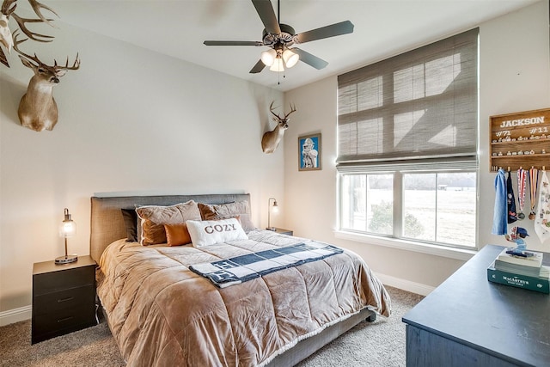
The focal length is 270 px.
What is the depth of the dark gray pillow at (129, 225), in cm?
295.3
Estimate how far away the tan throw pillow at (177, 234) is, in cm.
278.1
